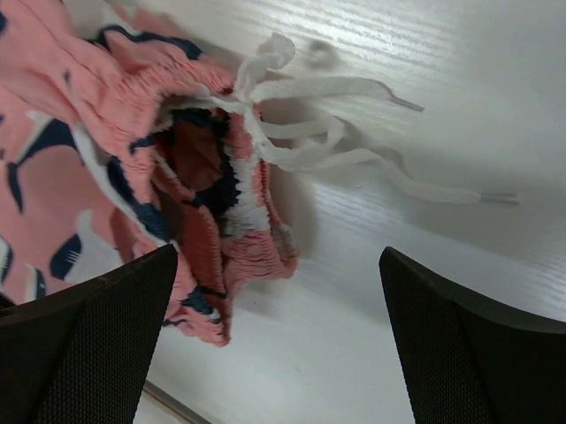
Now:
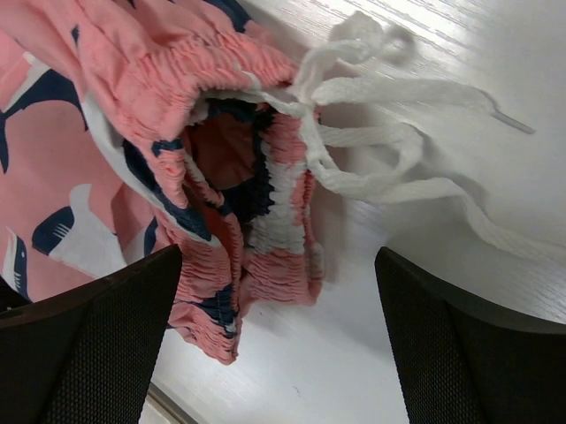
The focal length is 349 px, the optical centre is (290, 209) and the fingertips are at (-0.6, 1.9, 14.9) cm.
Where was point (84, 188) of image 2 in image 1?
[86, 214]
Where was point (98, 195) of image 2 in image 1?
[98, 217]
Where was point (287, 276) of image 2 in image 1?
[261, 252]
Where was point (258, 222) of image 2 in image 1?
[231, 212]
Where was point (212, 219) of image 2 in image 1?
[190, 214]
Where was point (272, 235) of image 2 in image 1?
[243, 220]
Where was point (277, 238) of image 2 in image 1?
[247, 221]
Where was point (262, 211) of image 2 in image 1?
[233, 202]
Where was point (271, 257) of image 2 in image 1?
[246, 239]
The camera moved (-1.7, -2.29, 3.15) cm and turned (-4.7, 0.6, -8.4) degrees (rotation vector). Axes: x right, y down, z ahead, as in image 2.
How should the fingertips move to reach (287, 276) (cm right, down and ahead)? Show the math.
Match in image 1: (261, 252)
Lens distortion: small
With the camera's turn undone = (261, 252) rotated by (4.7, -0.6, 8.4) degrees = (254, 218)
Shift in y = 218 - 276 = -58 px
Pixels from centre = 218 - 209 = 9 px
Depth = (focal length · move down - pixels from centre · move ahead) / shift = (349 · (-2.29) - 9 · 3.15) / (-58) = (-799.21 - 28.35) / (-58) = -827.56 / (-58) = 14.3 cm
Right of the camera = (x - centre x) · depth / focal length = (287 - 290) · 14.3 / 349 = -0.1 cm
Down from the camera = (y - centre y) · depth / focal length = (276 - 209) · 14.3 / 349 = 2.7 cm
Offset = (right, down, depth) - fingertips = (-0.1, 2.7, 14.3) - (-0.6, 1.9, 14.9) = (0.5, 0.8, -0.6) cm
Would closing now pinch that exact spot? yes
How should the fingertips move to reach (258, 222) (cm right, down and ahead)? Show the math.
Match in image 1: (231, 212)
Lens distortion: small
With the camera's turn undone = (231, 212) rotated by (4.7, -0.6, 8.4) degrees = (229, 174)
Shift in y = 174 - 222 = -48 px
Pixels from centre = 174 - 209 = -35 px
Depth = (focal length · move down - pixels from centre · move ahead) / shift = (349 · (-2.29) - (-35) · 3.15) / (-48) = (-799.21 - (-110.25)) / (-48) = -688.96 / (-48) = 14.4 cm
Right of the camera = (x - centre x) · depth / focal length = (258 - 290) · 14.4 / 349 = -1.3 cm
Down from the camera = (y - centre y) · depth / focal length = (222 - 209) · 14.4 / 349 = 0.5 cm
Offset = (right, down, depth) - fingertips = (-1.3, 0.5, 14.4) - (-0.6, 1.9, 14.9) = (-0.7, -1.4, -0.5) cm
Would closing now pinch that exact spot? maybe
